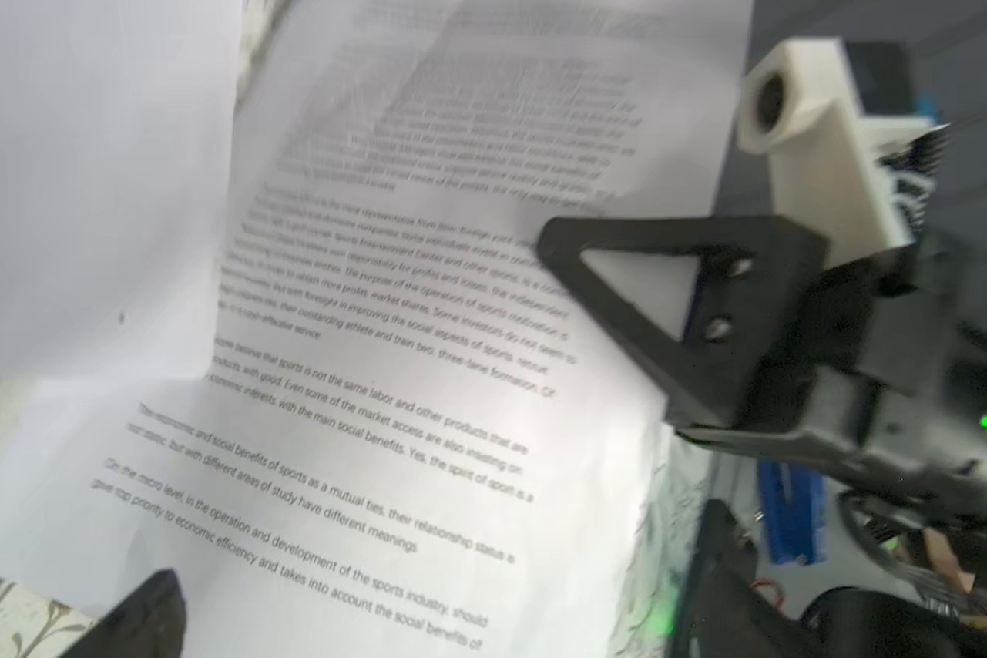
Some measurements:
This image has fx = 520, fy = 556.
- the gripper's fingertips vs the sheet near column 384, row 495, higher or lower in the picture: Lower.
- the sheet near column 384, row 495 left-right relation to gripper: Left.
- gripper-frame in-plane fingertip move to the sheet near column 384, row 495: 0.016 m to the left, then 0.044 m down.
